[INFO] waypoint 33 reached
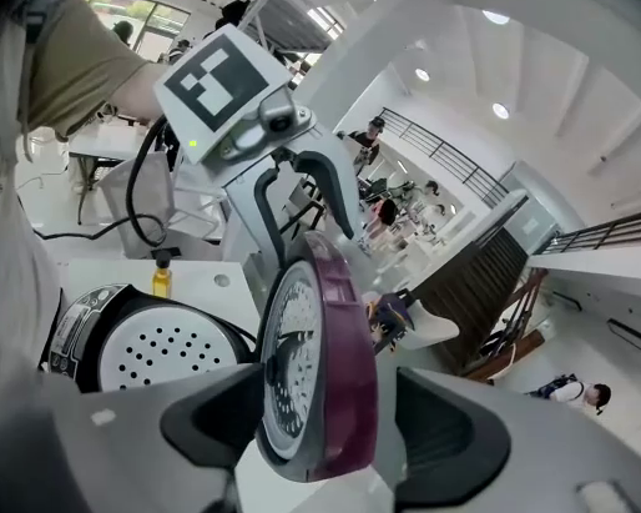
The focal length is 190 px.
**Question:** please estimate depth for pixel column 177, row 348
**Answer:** about 28.1cm

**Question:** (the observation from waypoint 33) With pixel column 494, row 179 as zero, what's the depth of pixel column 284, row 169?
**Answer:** about -266.7cm

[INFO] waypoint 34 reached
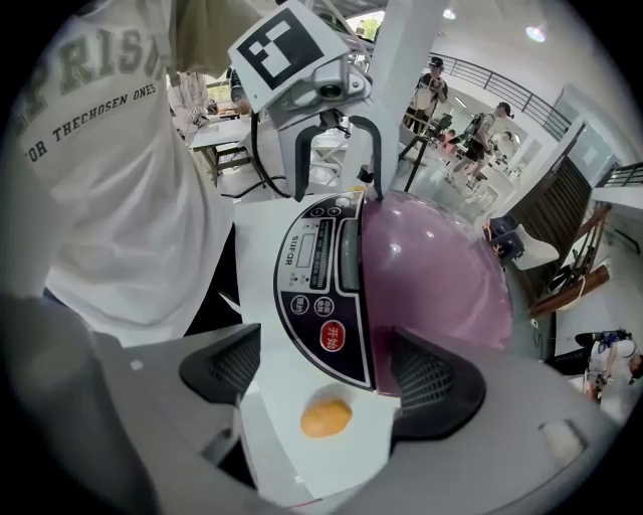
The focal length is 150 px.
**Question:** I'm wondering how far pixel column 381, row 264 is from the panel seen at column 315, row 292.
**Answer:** about 6.1cm

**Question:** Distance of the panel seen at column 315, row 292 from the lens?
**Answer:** about 12.3cm

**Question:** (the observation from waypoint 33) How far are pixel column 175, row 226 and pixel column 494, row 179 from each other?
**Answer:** about 653.4cm

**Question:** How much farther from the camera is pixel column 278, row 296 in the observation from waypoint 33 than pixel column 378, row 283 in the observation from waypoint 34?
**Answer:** 17.1cm

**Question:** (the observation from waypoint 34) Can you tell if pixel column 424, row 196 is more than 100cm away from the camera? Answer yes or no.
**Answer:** yes

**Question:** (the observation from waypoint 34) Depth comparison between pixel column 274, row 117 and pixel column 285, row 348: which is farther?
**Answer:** pixel column 285, row 348

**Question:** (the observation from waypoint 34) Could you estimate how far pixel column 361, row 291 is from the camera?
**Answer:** about 11.8cm

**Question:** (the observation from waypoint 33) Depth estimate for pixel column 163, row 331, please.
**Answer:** about 28.7cm

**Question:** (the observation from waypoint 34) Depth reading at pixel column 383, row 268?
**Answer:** about 11.6cm

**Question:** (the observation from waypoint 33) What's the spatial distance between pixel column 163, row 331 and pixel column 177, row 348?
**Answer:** about 4.5cm

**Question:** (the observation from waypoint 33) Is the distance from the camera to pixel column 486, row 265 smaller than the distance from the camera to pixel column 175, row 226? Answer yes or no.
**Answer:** no

